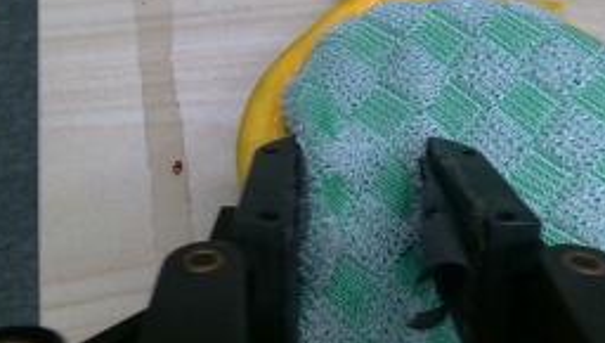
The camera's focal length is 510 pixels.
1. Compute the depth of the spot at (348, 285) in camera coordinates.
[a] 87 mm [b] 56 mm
a
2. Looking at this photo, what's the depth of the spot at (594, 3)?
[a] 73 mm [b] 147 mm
b
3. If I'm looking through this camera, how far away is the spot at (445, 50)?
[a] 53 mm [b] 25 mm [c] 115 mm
c
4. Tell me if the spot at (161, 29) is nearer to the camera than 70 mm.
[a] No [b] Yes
a
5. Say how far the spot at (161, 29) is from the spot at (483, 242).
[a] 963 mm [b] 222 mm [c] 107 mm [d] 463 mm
c
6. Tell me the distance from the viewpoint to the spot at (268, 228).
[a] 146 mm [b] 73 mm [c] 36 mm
b
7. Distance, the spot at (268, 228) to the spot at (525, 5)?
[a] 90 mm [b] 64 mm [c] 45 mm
a
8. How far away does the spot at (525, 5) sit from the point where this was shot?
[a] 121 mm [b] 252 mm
a
